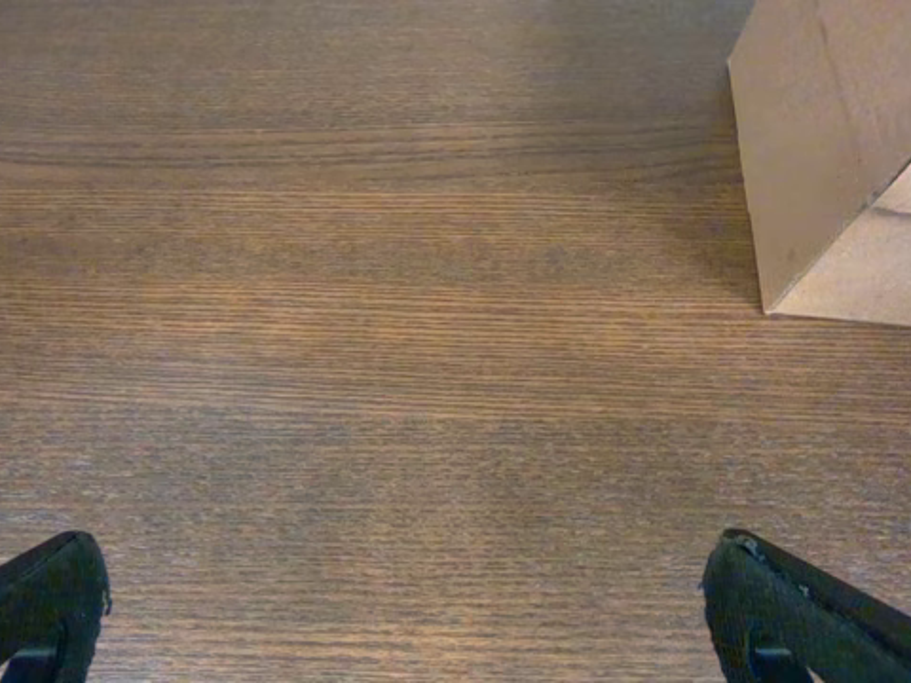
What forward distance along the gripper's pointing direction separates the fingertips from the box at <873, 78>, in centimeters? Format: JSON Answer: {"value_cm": 10}
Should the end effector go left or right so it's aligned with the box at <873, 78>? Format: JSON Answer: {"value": "right"}
